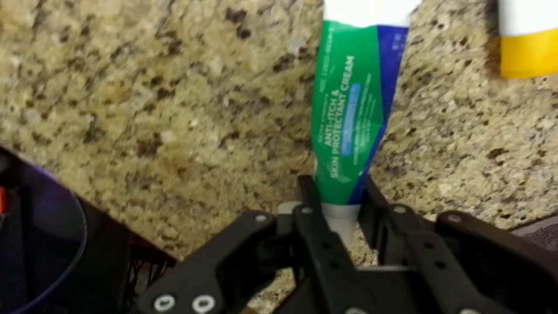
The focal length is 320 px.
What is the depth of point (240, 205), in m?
0.273
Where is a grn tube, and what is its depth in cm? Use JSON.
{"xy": [365, 27], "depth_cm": 10.9}
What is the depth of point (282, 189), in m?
0.264
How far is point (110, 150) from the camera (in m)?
0.246
